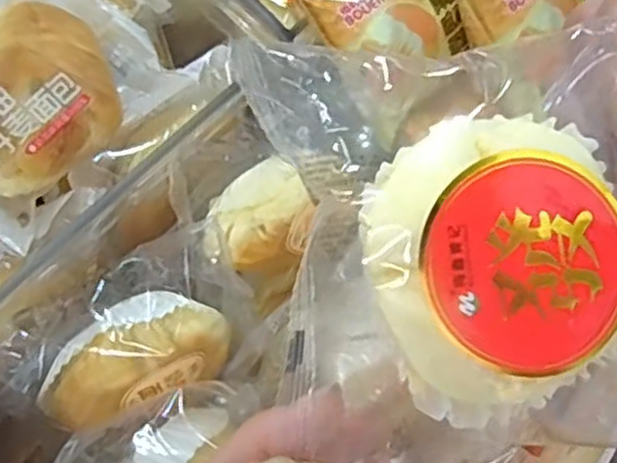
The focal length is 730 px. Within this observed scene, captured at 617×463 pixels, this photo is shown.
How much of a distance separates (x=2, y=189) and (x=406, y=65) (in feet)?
0.765

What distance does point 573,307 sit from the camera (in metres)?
0.163

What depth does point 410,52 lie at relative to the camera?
42.0cm

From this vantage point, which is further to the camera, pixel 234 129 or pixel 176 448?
pixel 234 129

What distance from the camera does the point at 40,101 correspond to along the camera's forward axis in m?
0.367

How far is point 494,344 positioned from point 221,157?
0.277 meters

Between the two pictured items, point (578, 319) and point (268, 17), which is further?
point (268, 17)

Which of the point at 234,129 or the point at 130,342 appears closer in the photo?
the point at 130,342

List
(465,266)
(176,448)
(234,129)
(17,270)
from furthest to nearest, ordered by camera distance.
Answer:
(234,129)
(17,270)
(176,448)
(465,266)

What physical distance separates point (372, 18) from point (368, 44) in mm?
15

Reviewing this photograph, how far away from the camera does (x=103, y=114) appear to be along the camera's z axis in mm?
398

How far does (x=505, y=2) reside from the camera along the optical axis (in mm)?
414

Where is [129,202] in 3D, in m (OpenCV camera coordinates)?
(-0.101, -0.016, 0.409)

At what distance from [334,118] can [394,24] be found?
0.063m

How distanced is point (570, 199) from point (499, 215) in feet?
0.055

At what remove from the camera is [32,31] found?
38.1 centimetres

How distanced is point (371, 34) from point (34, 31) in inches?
7.22

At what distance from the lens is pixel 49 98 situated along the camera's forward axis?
1.211 ft

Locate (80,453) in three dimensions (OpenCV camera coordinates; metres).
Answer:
(-0.106, 0.104, 0.340)

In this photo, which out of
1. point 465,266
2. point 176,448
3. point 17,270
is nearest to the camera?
point 465,266

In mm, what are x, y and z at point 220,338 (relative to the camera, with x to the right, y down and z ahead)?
(-47, 58, 396)

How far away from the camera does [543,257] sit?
0.533ft

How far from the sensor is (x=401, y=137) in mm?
446
